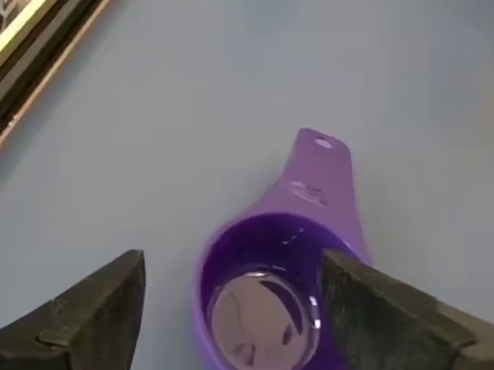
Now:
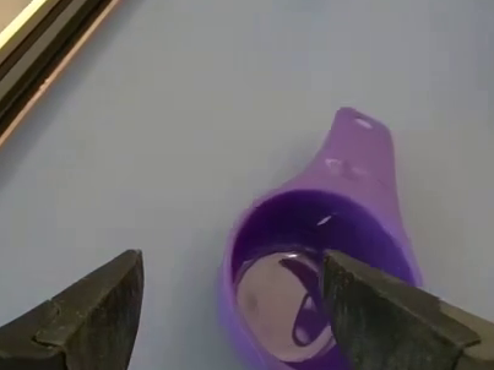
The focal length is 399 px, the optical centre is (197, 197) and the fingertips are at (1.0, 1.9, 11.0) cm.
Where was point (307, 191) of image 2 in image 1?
[272, 215]
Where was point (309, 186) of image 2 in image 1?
[274, 210]
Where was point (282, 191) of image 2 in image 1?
[249, 216]
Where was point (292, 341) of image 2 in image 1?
[262, 361]
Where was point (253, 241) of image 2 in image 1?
[221, 267]
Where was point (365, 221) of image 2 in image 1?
[330, 240]
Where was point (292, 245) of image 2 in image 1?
[260, 266]
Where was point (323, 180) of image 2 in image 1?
[287, 203]
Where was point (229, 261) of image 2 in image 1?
[199, 288]
